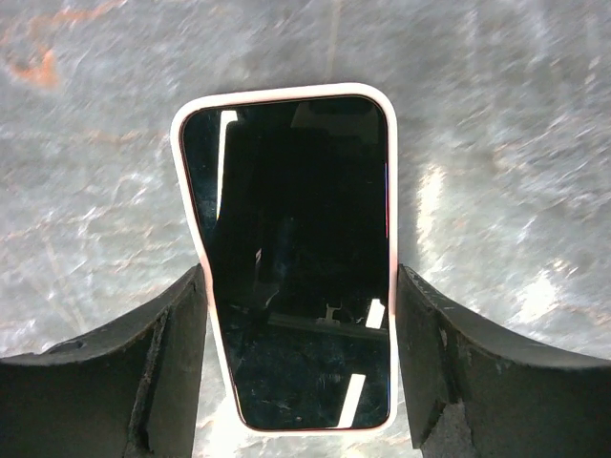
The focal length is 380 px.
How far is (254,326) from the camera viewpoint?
0.152 metres

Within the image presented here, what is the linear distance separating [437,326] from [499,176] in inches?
2.69

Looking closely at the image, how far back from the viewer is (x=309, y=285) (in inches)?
5.65

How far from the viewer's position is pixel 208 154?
0.415 feet

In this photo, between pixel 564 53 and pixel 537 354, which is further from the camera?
pixel 564 53

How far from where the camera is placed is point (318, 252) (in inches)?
5.43

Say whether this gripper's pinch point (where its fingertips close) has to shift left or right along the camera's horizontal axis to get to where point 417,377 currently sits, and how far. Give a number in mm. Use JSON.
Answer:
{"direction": "right", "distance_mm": 36}

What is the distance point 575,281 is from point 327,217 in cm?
10.5

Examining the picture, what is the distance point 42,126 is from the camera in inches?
5.56

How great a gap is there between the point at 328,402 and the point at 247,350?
4.4cm

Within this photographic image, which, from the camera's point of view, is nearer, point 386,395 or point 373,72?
point 373,72

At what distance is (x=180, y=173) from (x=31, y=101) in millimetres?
66

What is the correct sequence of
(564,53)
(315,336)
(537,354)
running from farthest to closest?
(315,336) > (564,53) > (537,354)

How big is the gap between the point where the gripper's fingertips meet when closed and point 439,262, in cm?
5.4

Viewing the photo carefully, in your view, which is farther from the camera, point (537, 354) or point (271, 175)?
point (271, 175)

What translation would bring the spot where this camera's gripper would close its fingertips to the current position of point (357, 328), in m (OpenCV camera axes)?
(0.020, 0.021, 0.001)

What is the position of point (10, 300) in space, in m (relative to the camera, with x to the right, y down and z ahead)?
(-0.140, 0.033, 0.172)

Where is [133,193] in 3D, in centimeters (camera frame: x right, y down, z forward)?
(-7.1, -1.5, 14.9)

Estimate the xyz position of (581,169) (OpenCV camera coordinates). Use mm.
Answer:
(98, -22, 134)

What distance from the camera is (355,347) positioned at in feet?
0.505

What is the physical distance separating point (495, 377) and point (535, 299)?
103mm

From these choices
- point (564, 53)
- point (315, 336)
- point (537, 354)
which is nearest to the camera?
point (537, 354)

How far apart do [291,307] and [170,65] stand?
0.325 feet

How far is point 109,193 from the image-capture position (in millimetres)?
149

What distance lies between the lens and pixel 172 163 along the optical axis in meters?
0.143

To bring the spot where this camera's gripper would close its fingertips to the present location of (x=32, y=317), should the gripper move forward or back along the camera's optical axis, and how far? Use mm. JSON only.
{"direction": "forward", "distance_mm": 26}

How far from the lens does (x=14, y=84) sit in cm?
13.6
